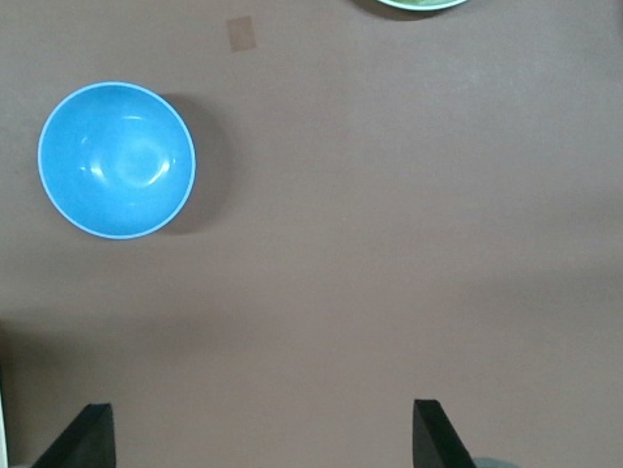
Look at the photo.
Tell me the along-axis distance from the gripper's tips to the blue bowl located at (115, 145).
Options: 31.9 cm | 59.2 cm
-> 31.9 cm
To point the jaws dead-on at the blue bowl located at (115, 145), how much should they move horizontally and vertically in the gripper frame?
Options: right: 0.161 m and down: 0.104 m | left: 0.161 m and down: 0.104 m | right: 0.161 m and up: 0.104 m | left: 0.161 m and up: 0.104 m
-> left: 0.161 m and up: 0.104 m
